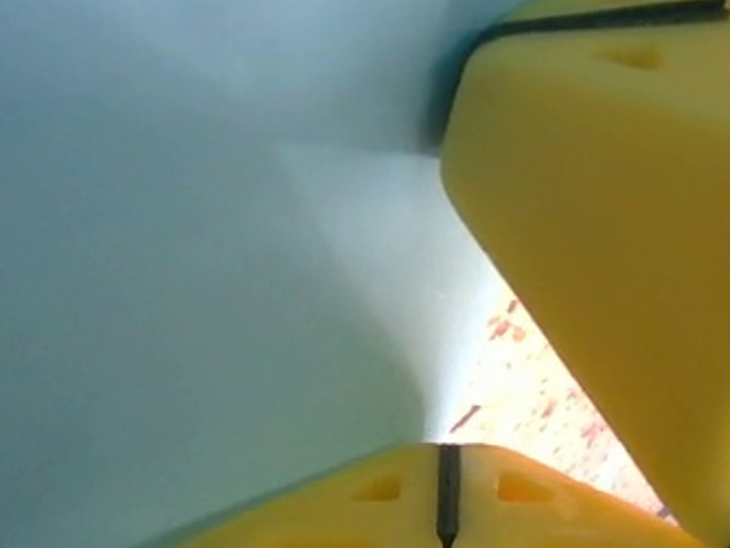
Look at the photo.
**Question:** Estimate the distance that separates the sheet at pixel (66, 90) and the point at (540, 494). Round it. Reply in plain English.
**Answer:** 2 inches or so.

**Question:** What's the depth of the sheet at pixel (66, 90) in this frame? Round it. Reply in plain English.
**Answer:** 2 inches or so.

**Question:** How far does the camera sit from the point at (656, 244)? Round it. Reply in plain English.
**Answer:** The point at (656, 244) sits about 2 inches away.

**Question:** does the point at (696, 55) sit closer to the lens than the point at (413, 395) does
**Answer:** Yes

